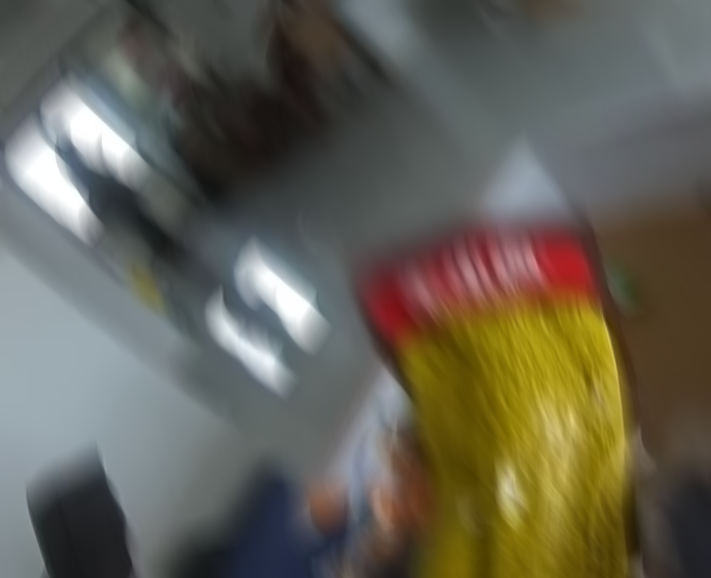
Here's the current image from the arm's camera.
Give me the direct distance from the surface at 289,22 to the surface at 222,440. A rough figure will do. 3.0 meters.
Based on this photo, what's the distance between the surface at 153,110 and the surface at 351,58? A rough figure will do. 2.0 meters.
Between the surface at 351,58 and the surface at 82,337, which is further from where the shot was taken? The surface at 351,58.
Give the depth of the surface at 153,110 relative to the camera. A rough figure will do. 5.2 meters.
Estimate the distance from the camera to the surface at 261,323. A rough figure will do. 3.0 meters.
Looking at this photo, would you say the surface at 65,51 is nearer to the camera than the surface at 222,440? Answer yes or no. No.
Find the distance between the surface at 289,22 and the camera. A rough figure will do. 4.1 meters.
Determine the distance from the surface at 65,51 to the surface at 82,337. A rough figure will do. 3.8 meters.
